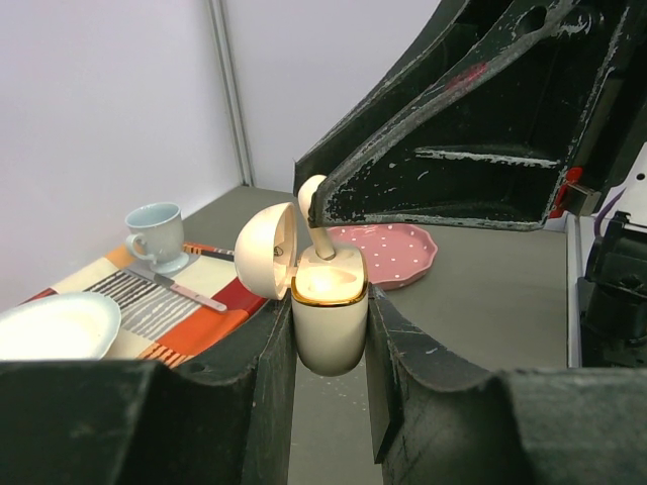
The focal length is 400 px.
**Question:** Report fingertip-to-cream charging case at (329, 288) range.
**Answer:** 3.6 cm

